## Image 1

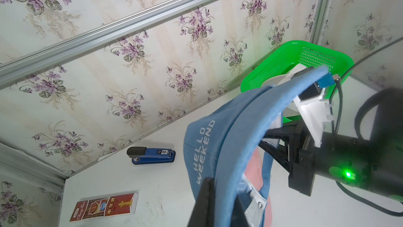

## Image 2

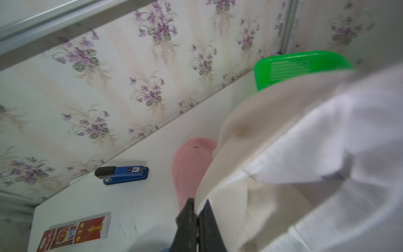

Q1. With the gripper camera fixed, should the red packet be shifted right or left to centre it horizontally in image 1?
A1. right

